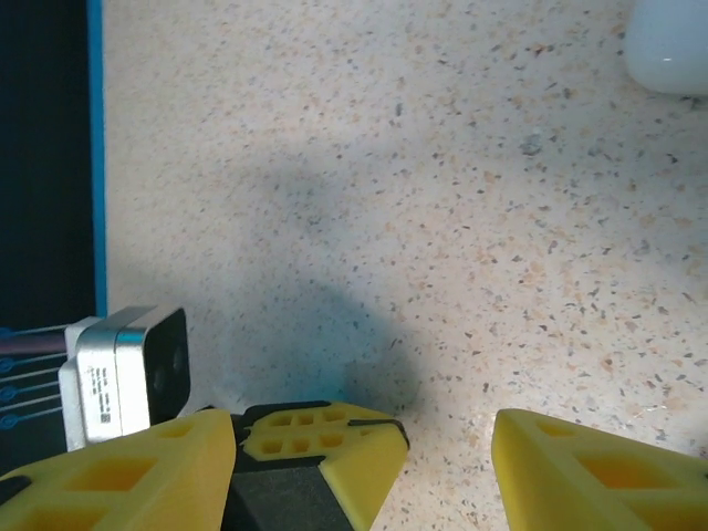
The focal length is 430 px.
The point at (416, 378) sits 8 inches from the camera.
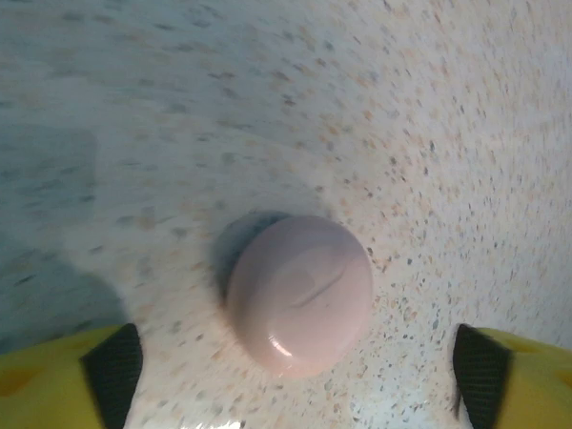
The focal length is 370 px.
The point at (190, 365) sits 4 inches from the camera.
